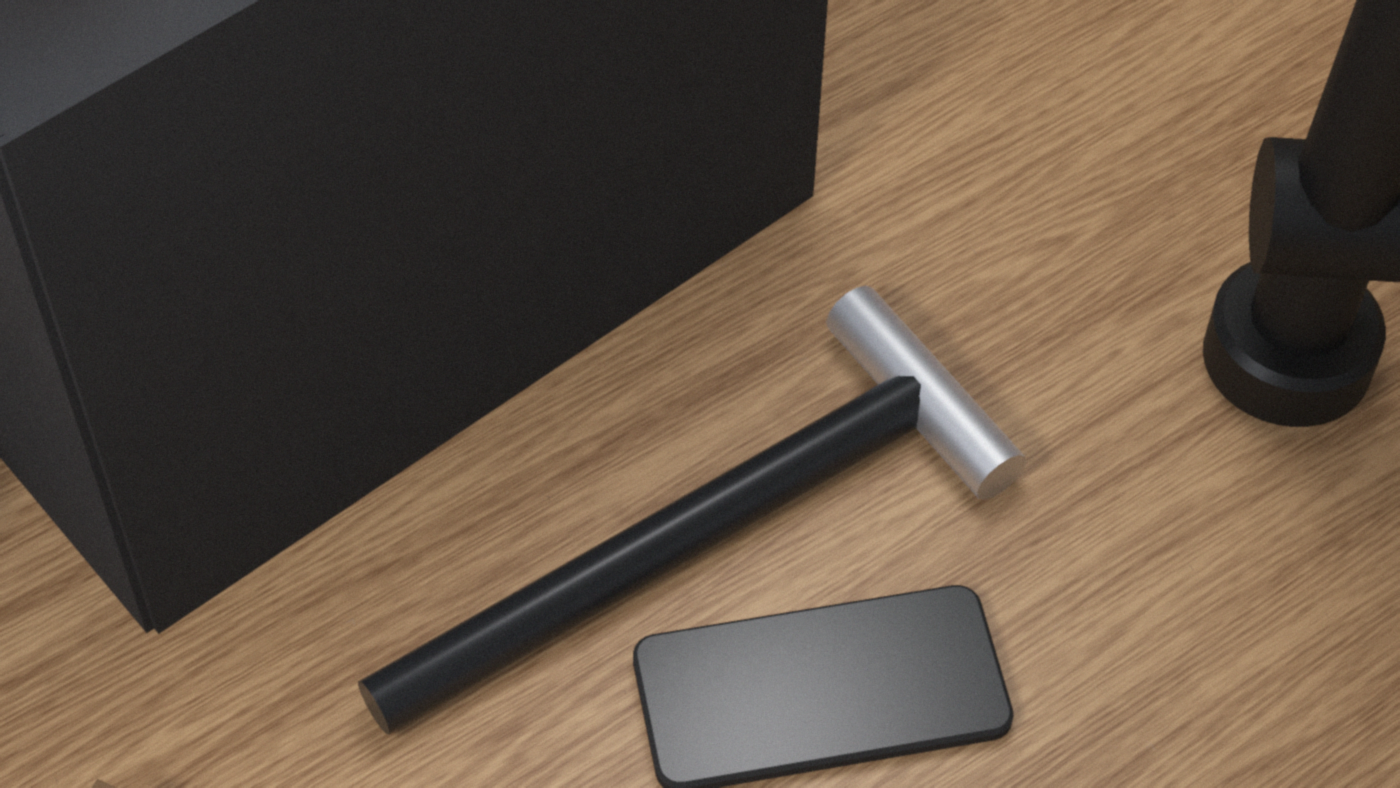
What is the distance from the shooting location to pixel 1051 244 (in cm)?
120.0

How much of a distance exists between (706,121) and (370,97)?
0.689ft

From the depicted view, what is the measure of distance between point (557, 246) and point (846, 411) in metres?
0.14

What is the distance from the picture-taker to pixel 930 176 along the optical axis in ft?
4.01

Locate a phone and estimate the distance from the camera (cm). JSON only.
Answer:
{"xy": [820, 688], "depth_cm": 105.5}

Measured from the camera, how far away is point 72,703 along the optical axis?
1057 mm

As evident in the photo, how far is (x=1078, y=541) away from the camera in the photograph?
1.11m

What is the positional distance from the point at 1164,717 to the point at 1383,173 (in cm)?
23.8

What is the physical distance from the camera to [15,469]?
111.0 cm

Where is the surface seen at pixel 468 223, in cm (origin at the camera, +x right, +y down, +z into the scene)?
(-9.3, -6.8, 103.1)

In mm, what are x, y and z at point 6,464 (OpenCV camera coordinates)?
(-302, 31, 1122)

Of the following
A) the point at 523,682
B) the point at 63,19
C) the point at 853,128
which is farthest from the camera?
the point at 853,128

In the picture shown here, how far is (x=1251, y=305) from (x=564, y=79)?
333 mm

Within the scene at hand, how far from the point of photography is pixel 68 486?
1.03 metres

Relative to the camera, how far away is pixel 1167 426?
1142 mm

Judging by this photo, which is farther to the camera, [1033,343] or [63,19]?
[1033,343]

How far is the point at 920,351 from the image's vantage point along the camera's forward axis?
113.3 cm

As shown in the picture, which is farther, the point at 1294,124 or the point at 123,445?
the point at 1294,124
